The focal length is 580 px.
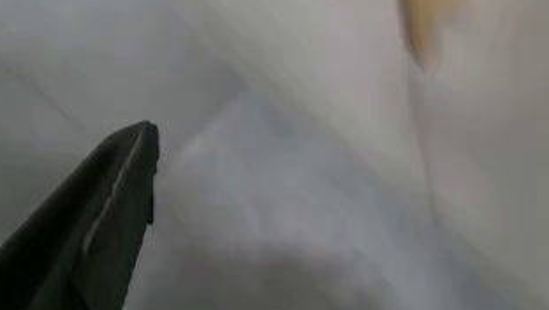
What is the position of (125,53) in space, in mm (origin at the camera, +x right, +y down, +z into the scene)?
(-188, -132, 782)

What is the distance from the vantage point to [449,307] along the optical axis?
736 mm

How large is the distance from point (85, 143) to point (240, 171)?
0.756 feet

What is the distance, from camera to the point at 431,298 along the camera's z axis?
0.748 meters

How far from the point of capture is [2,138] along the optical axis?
74.8 cm

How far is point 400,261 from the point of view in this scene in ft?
2.566

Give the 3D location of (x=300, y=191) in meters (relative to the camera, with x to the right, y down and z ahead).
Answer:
(0.043, 0.054, 0.877)

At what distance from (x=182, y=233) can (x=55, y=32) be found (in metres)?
0.362

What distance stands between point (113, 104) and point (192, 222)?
22.4cm

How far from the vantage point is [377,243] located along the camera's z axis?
0.804m

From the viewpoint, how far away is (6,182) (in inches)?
31.13

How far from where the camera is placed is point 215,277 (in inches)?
34.53

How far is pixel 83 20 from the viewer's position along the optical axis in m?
0.717

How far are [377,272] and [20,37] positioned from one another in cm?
52.5

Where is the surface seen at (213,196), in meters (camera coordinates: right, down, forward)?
(-0.090, 0.065, 0.929)

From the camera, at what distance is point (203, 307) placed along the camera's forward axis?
86.7 centimetres
